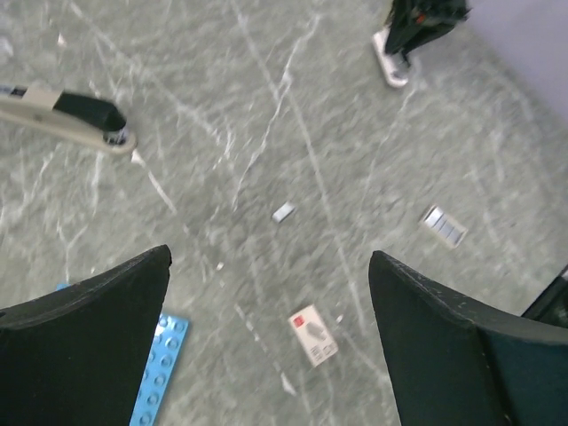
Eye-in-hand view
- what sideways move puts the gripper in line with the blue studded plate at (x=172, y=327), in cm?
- 9.9 centimetres to the left
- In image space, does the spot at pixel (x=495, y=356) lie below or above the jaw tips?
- Below
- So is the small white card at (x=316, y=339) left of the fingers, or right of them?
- Right
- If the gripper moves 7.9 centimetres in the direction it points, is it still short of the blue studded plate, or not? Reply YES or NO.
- NO
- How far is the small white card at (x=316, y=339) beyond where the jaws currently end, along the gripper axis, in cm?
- 4.6 centimetres
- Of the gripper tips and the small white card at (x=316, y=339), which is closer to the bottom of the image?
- The small white card at (x=316, y=339)
